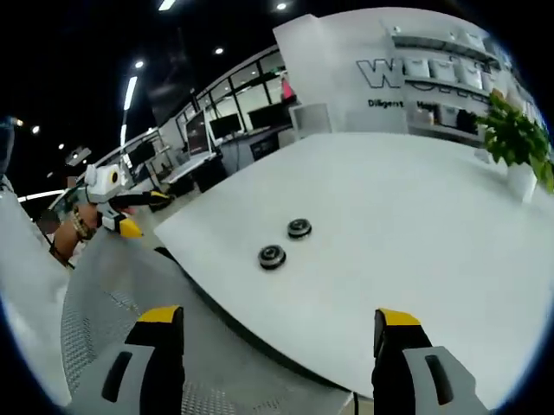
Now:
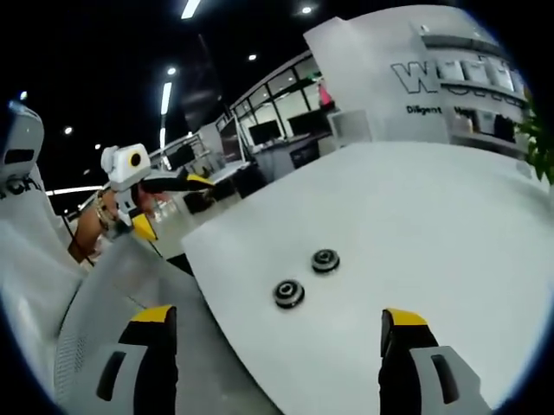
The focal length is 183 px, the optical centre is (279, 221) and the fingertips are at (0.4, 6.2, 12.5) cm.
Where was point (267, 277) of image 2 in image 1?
[249, 245]
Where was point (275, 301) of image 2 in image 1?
[260, 263]
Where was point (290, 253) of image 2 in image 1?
[266, 225]
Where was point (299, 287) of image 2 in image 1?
[281, 250]
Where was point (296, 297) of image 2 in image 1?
[279, 259]
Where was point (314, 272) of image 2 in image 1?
[290, 238]
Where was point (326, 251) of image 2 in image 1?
[300, 220]
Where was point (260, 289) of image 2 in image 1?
[244, 255]
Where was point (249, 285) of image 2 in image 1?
[233, 255]
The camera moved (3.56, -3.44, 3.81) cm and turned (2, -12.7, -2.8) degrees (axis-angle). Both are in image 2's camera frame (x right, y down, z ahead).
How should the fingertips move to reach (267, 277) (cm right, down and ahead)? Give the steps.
In image 1: (249, 245)
Lens distortion: too large to triangulate
Depth by eye: about 30.0 cm
Right of the camera: about -1.9 cm
Down from the camera: about 9.7 cm
Offset = (right, down, depth) - fingertips = (-1.9, 9.7, 30.0) - (0.4, 6.2, 12.5) = (-2.3, 3.5, 17.5) cm
If I closed now, would that point be between the fingertips? no
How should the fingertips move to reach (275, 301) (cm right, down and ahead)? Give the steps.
In image 1: (260, 263)
Lens distortion: too large to triangulate
Depth by eye: about 23.3 cm
Right of the camera: about -0.5 cm
Down from the camera: about 10.9 cm
Offset = (right, down, depth) - fingertips = (-0.5, 10.9, 23.3) - (0.4, 6.2, 12.5) = (-0.9, 4.7, 10.8) cm
If I closed now, would that point be between the fingertips? no
